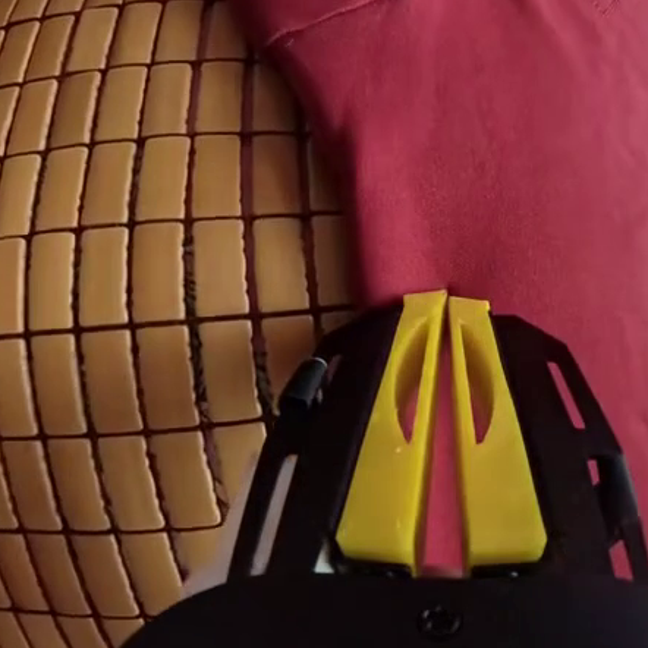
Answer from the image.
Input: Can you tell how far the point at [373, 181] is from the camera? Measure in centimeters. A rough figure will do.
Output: That's 17 centimeters.
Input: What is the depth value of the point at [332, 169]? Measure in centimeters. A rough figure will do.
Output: Roughly 18 centimeters from the viewpoint.
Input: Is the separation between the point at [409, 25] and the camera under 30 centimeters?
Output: yes
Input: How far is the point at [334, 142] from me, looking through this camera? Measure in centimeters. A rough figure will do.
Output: Close to 17 centimeters.
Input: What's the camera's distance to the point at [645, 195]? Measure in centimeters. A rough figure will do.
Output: I'd say 21 centimeters.
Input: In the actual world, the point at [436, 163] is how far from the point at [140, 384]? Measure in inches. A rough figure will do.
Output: Roughly 6 inches.
